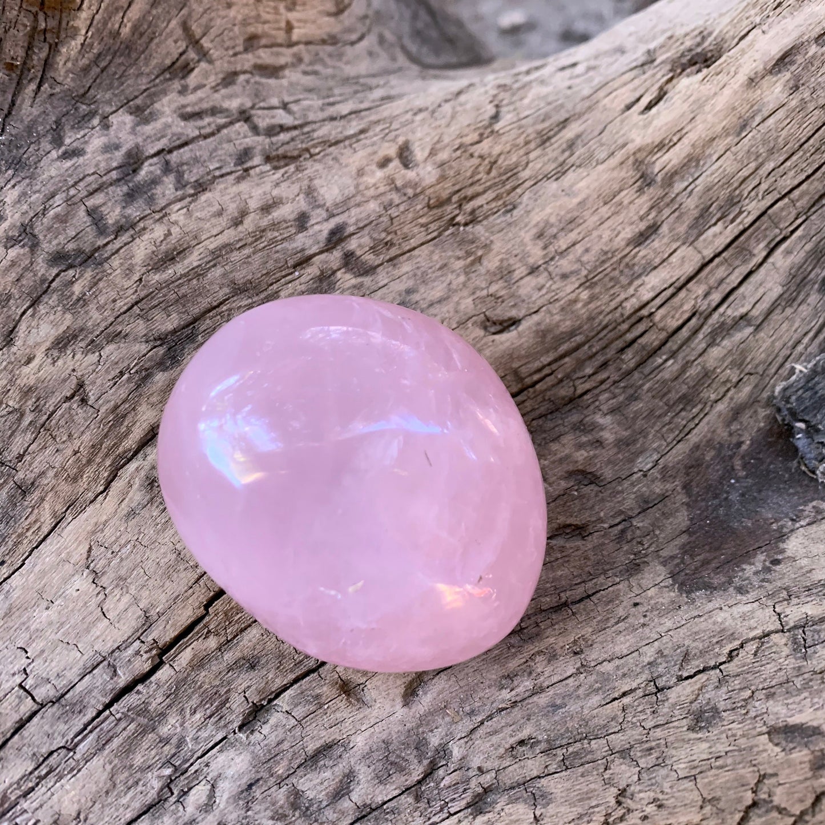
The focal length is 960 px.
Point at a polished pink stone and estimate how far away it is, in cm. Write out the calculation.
Pixel: (355, 483)
Opposite edges: (204, 348), (514, 622)
Size in the image = sqrt((514 - 204)**2 + (622 - 348)**2) = 414 px
Actual size ~ 5.3 cm
Distance from the camera = focal length * actual size / size in the image = 960 * 5.3 / 414 = 12.3 cm
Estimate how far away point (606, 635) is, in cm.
13.4
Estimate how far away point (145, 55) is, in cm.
15.4
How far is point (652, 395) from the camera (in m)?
0.146
